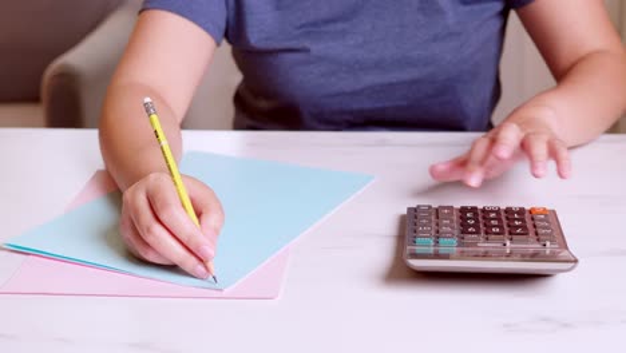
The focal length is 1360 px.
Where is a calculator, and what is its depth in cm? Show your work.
Pixel: (486, 240)
Edge pixels: (405, 236), (566, 245)
Size in the image = √((566 - 405)² + (245 - 236)²) = 161 px
Physical size ≈ 13.9 cm
Depth = focal length · physical size / size in the image = 1360 · 13.9 / 161 = 117.4 cm
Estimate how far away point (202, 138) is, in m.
1.558
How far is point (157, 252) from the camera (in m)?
1.176
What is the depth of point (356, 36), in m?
1.684
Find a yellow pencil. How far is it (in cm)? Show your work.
Pixel: (173, 167)
Edge pixels: (145, 98), (216, 281)
Size in the image = √((216 - 145)² + (281 - 98)²) = 196 px
Physical size ≈ 17.9 cm
Depth = focal length · physical size / size in the image = 1360 · 17.9 / 196 = 124.2 cm
